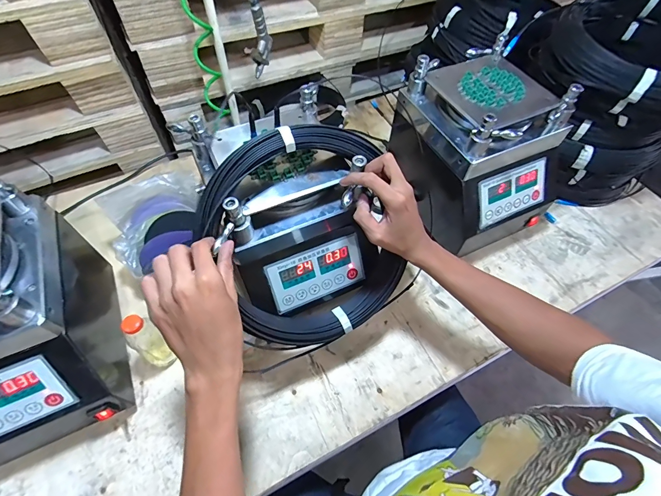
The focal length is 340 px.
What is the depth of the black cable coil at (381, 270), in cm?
48.6
